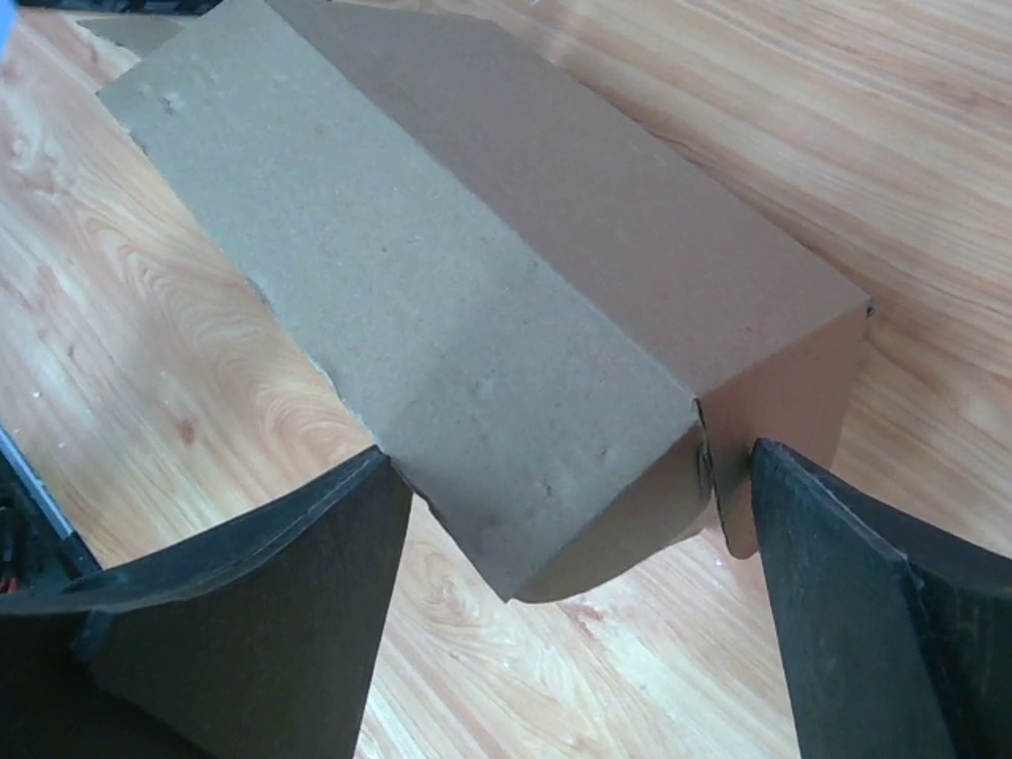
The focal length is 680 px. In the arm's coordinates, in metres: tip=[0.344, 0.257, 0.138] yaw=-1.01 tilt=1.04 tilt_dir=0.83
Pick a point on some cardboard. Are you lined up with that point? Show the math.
Cardboard: pixel (565, 323)
Spot straight below the gripper: (552, 457)
Offset right in the picture ≈ 0.011 m
Offset up in the picture ≈ 0.027 m
Picture right, in the arm's axes = (cos(yaw), sin(yaw)) = (cos(-1.01), sin(-1.01)) = (0.532, -0.847)
Picture up, in the arm's axes = (-sin(yaw), cos(yaw)) = (0.847, 0.532)
Move = offset right × picture right + offset up × picture up = 0.011 × (0.532, -0.847) + 0.027 × (0.847, 0.532) = (0.029, 0.005) m
New position = tip + move = (0.344, 0.257) + (0.029, 0.005) = (0.373, 0.262) m
Distance to move = √(0.029² + 0.005²) = 0.029 m
Lined up (within 0.02 m)? 0.029 ≥ 0.02, so no
